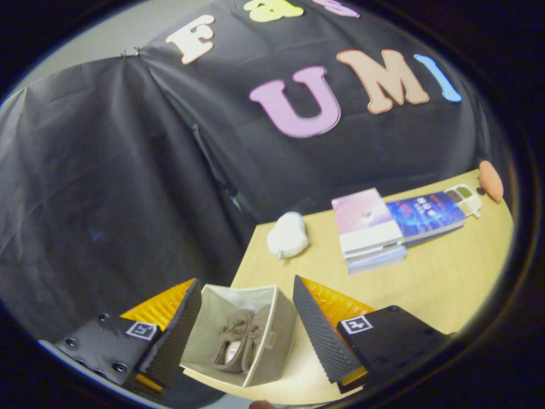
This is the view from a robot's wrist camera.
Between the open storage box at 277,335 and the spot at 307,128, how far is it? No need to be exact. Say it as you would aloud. seventy-two centimetres
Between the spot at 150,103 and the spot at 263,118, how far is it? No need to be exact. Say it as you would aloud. forty-seven centimetres
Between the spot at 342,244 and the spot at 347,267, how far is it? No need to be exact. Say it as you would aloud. eleven centimetres
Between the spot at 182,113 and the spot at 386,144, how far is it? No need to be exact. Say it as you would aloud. eighty-five centimetres
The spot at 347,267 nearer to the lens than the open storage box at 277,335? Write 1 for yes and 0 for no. 0
